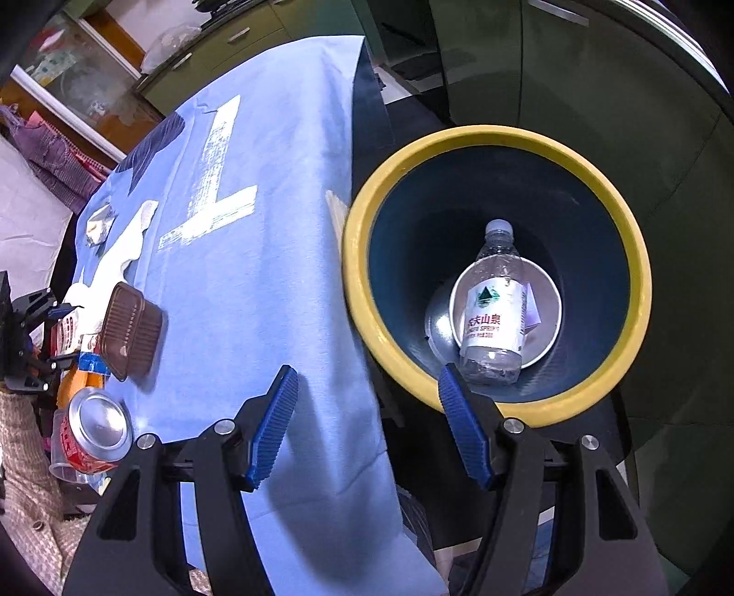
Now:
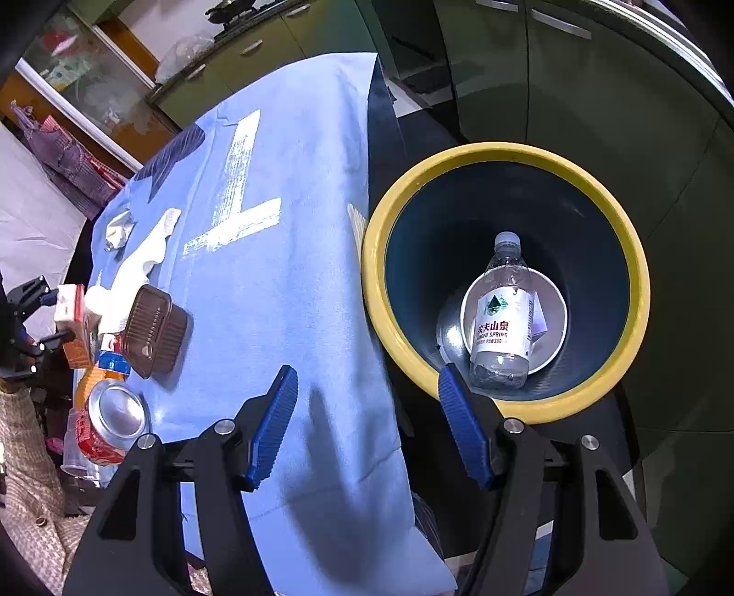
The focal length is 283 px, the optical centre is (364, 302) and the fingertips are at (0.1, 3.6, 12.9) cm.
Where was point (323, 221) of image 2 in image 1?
[299, 209]
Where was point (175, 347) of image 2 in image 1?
[150, 347]
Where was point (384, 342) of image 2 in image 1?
[365, 339]
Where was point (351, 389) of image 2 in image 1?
[330, 392]
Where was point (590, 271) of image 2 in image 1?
[586, 263]
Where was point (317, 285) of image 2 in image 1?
[292, 279]
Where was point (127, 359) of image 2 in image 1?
[106, 359]
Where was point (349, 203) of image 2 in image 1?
[328, 189]
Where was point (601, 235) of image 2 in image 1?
[598, 224]
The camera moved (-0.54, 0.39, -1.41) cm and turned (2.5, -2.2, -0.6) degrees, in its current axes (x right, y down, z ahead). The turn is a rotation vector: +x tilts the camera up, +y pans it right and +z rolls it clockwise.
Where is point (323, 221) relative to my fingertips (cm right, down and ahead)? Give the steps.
In image 1: (299, 209)
Lens distortion: too large to triangulate
Depth by eye ≈ 18.2 cm
Right of the camera ≈ -2.7 cm
Down from the camera ≈ -5.4 cm
From the fingertips = (right, down, depth) - fingertips = (-2.7, -5.4, 18.2) - (0.1, 3.6, 12.9) = (-2.8, -9.0, 5.3) cm
Between the fingers? no
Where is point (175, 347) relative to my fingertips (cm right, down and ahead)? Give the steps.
In image 1: (150, 347)
Lens distortion: too large to triangulate
Depth by eye ≈ 19.0 cm
Right of the camera ≈ -15.4 cm
Down from the camera ≈ 3.7 cm
From the fingertips = (right, down, depth) - fingertips = (-15.4, 3.7, 19.0) - (0.1, 3.6, 12.9) = (-15.5, 0.1, 6.1) cm
Between the fingers? no
